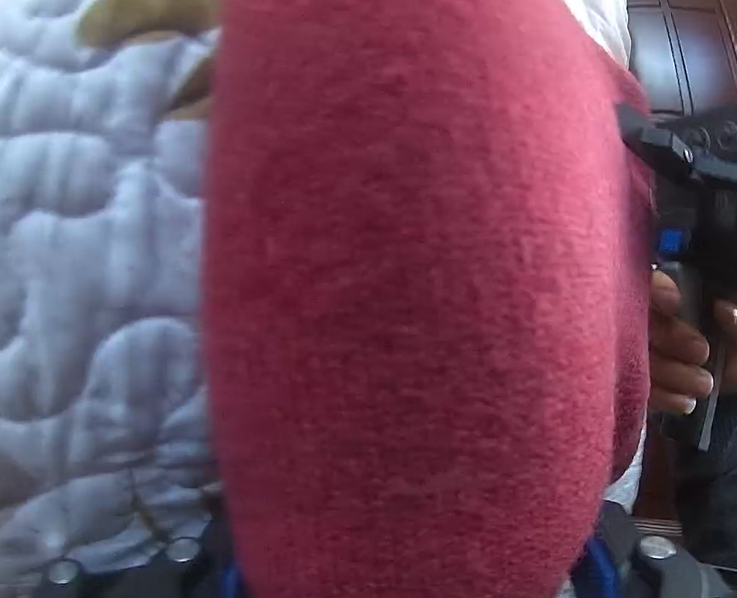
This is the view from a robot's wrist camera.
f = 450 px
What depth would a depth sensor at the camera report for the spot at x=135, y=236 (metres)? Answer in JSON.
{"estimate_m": 0.071}
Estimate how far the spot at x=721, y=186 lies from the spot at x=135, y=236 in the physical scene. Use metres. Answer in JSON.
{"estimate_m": 0.242}
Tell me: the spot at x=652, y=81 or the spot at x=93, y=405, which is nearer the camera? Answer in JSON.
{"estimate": "spot at x=93, y=405"}
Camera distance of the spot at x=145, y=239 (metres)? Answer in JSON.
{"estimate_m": 0.072}
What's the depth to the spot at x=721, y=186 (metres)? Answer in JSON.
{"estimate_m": 0.169}
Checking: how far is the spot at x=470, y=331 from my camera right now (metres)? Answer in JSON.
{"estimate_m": 0.051}
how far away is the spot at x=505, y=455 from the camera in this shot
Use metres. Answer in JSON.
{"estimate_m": 0.052}
